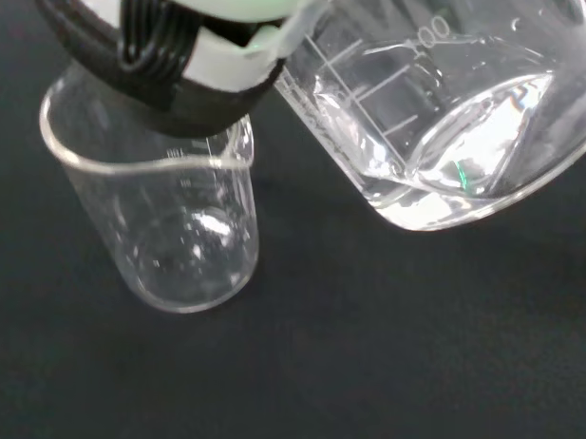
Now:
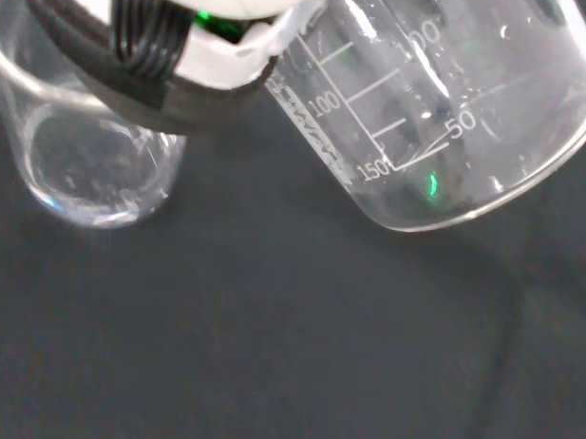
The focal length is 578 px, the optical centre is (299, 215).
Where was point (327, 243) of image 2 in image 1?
[417, 286]
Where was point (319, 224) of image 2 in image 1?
[405, 270]
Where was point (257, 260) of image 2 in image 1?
[348, 316]
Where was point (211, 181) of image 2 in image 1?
[290, 251]
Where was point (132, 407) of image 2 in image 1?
out of view
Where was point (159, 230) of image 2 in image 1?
[249, 305]
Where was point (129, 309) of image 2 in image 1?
[231, 382]
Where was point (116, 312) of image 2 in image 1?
[219, 387]
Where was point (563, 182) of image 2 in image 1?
out of view
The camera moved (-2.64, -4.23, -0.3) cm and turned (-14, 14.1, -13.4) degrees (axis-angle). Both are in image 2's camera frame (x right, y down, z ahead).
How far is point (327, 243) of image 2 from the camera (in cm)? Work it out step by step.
In image 1: (417, 286)
Lens distortion: small
With the camera's turn undone = (417, 286) rotated by (14, -14.1, 13.4) degrees = (271, 153)
Disparity in y = 153 − 243 = -90 px
Pixels from centre = 153 − 215 = -62 px
Depth = (focal length × move down − pixels from centre × move ahead) / disparity = (578 × (-4.23) − (-62) × (-0.3)) / (-90) = (-2444.94 − 18.6) / (-90) = -2463.54 / (-90) = 27.4 cm
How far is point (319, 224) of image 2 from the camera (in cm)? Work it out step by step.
In image 1: (405, 270)
Lens distortion: small
With the camera's turn undone = (405, 270) rotated by (14, -14.1, 13.4) degrees = (263, 135)
Disparity in y = 135 − 224 = -89 px
Pixels from centre = 135 − 215 = -80 px
Depth = (focal length × move down − pixels from centre × move ahead) / disparity = (578 × (-4.23) − (-80) × (-0.3)) / (-89) = (-2444.94 − 24) / (-89) = -2468.94 / (-89) = 27.7 cm
